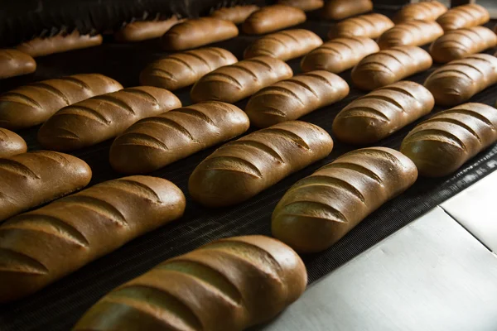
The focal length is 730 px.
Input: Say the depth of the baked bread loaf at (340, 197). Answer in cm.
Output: 99.4
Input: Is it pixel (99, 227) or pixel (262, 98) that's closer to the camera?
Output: pixel (99, 227)
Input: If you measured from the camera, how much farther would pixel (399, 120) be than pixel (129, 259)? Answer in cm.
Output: 26.1
